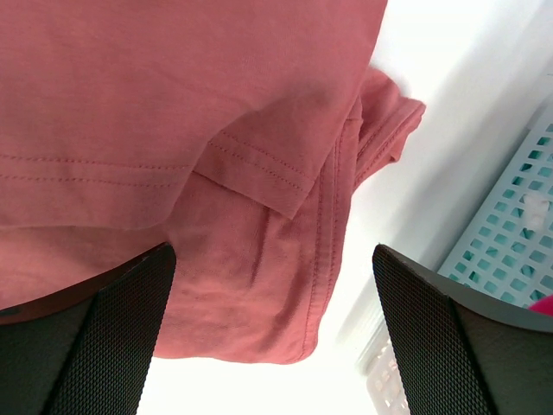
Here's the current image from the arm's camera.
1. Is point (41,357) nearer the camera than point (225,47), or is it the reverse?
point (41,357)
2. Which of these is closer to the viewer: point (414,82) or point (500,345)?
point (500,345)
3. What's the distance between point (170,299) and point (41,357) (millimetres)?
97
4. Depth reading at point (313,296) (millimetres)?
189
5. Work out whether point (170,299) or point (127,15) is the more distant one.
point (170,299)
